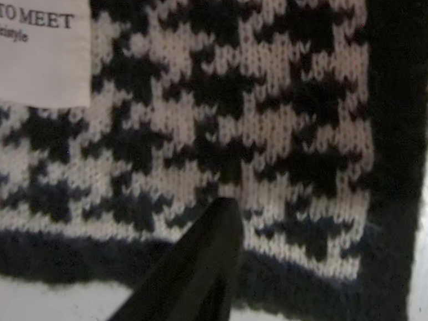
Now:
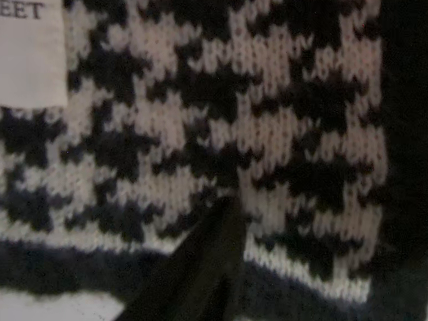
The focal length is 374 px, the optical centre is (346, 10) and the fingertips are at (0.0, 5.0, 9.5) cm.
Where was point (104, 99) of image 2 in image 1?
[124, 100]
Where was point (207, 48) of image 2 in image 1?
[219, 53]
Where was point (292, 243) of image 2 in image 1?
[290, 229]
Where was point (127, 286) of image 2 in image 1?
[136, 273]
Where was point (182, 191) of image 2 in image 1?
[188, 184]
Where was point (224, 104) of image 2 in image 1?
[231, 102]
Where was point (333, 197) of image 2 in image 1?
[327, 184]
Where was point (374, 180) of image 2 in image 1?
[362, 168]
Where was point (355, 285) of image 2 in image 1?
[346, 263]
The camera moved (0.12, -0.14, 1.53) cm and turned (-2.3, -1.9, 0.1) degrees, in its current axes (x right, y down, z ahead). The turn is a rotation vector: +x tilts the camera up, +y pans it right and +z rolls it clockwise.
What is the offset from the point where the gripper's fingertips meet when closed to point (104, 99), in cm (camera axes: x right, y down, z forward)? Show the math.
Same point in image 1: (124, 100)
Lens distortion: small
Without the rotation = (124, 100) rotated by (2.3, 1.9, -0.1) degrees = (142, 83)
Disparity in x = 142 - 104 = 38 px
Pixels from centre = 142 - 346 = -204 px
Depth = (focal length × move right - pixels from centre × move ahead) / disparity = (374 × 0.12 - (-204) × 1.53) / 38 = (44.88 - (-312.12)) / 38 = 357 / 38 = 9.4 cm
Right of the camera = (x - centre x) × depth / focal length = (104 - 346) × 9.4 / 374 = -6.1 cm
Down from the camera = (y - centre y) × depth / focal length = (99 - 10) × 9.4 / 374 = 2.2 cm
Offset = (right, down, depth) - fingertips = (-6.1, 2.2, 9.4) - (0.0, 5.0, 9.5) = (-6.1, -2.8, -0.1) cm
If I closed now, would that point be between the fingertips? no
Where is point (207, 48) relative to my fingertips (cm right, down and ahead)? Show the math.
Same point in image 1: (219, 53)
Lens distortion: small
Without the rotation = (219, 53) rotated by (2.3, 1.9, -0.1) degrees = (233, 38)
Disparity in x = 233 - 207 = 26 px
Pixels from centre = 233 - 346 = -113 px
Depth = (focal length × move right - pixels from centre × move ahead) / disparity = (374 × 0.12 - (-113) × 1.53) / 26 = (44.88 - (-172.89)) / 26 = 217.77 / 26 = 8.4 cm
Right of the camera = (x - centre x) × depth / focal length = (207 - 346) × 8.4 / 374 = -3.1 cm
Down from the camera = (y - centre y) × depth / focal length = (48 - 10) × 8.4 / 374 = 0.9 cm
Offset = (right, down, depth) - fingertips = (-3.1, 0.9, 8.4) - (0.0, 5.0, 9.5) = (-3.1, -4.1, -1.1) cm
If I closed now, would that point be between the fingertips? no
